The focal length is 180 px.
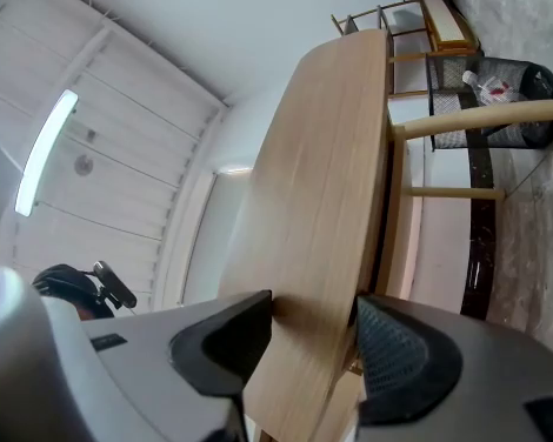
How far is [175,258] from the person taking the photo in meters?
2.079

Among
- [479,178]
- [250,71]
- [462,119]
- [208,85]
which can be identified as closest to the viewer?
[462,119]

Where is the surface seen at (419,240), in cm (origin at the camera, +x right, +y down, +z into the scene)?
(50.7, 8.1, 50.4)

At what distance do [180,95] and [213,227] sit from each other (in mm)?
1818

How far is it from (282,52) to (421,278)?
199.5cm

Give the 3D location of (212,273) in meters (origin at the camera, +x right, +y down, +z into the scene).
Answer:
(-0.650, 0.523, 1.762)

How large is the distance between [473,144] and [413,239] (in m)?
0.400

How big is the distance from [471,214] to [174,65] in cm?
312.1

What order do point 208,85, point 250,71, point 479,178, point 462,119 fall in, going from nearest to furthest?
point 462,119 → point 479,178 → point 250,71 → point 208,85

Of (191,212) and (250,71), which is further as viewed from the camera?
(191,212)

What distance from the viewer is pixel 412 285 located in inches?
19.43

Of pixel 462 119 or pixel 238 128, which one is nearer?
pixel 462 119

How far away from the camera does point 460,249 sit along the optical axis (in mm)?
401

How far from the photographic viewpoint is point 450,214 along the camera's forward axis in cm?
44.1

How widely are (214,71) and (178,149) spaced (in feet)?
3.560

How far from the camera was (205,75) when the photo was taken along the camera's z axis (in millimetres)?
1812

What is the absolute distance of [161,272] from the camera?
2.067m

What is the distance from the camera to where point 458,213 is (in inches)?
16.54

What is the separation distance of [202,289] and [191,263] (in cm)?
45.6

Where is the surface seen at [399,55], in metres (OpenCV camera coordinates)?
(0.454, -0.664, 0.414)

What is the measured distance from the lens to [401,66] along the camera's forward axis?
2.125ft

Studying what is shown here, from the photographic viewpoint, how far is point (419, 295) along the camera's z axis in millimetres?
471

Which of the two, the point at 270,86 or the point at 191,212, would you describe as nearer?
the point at 270,86
